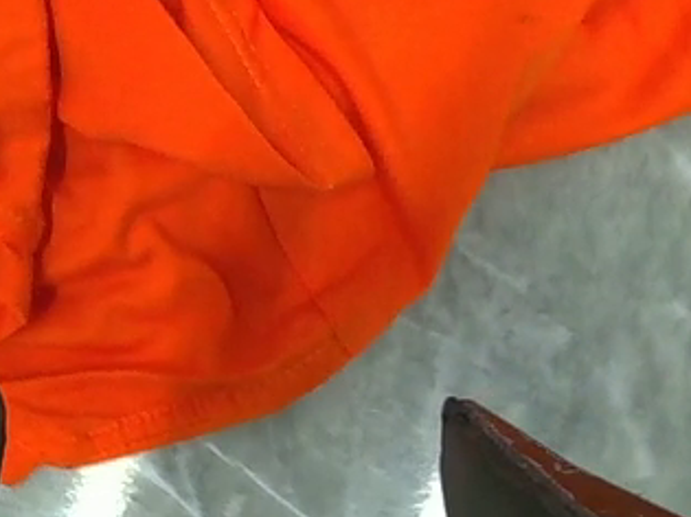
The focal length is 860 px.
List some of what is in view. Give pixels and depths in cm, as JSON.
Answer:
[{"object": "orange cloth", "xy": [216, 69], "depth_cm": 24.8}]

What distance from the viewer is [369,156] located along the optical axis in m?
0.259

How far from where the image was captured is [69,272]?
26.1cm

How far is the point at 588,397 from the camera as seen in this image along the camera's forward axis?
0.294 m

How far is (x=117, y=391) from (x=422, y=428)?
3.99 inches

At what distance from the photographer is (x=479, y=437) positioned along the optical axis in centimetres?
12.9

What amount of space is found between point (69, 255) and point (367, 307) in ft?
0.312

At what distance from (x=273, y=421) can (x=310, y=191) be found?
83 mm

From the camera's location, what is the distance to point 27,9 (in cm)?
24.4

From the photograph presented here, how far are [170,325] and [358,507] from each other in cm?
8.8

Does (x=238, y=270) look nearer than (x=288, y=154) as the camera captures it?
No

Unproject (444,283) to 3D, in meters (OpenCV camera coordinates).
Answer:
(0.032, 0.009, 0.293)

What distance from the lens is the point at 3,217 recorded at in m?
0.248

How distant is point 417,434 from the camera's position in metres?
0.287

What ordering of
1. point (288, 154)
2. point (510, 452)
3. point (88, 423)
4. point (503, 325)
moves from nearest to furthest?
point (510, 452)
point (288, 154)
point (88, 423)
point (503, 325)

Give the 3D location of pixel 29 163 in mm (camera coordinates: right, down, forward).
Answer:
(-94, -28, 249)

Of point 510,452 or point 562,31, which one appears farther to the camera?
point 562,31

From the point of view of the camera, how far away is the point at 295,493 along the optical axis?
0.924ft
